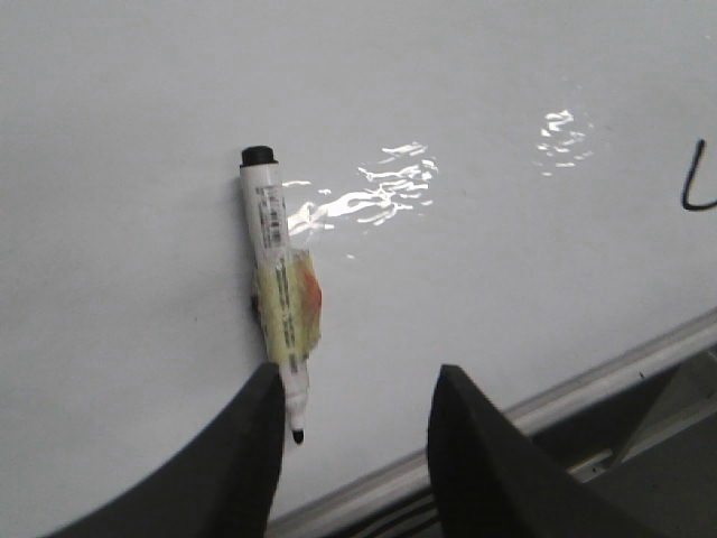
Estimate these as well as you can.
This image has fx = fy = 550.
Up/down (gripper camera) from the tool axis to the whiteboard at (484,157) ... up
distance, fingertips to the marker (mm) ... 110
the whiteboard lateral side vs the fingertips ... right
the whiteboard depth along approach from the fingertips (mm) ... 163
